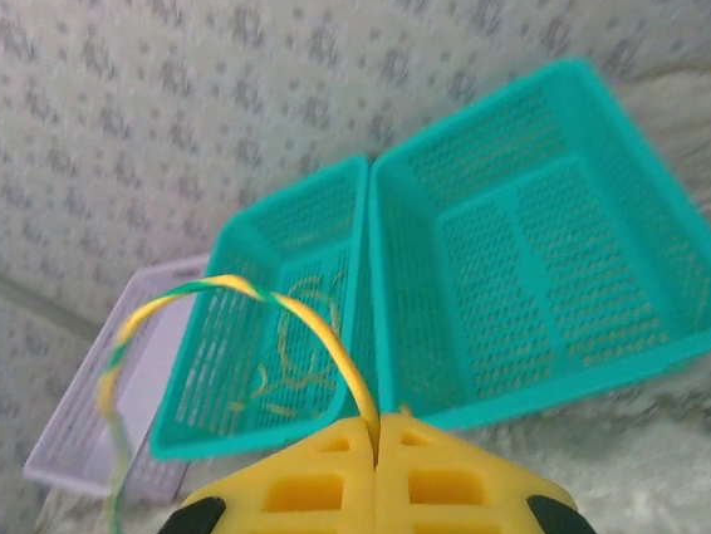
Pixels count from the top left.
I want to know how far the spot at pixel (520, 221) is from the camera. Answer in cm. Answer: 54.5 cm
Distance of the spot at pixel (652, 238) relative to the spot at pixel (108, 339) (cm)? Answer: 78.1 cm
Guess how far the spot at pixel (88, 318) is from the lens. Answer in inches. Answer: 38.5 in
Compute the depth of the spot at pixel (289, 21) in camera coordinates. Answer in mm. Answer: 536 mm
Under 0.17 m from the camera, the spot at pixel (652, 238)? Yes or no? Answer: no
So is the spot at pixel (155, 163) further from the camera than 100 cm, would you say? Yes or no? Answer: no
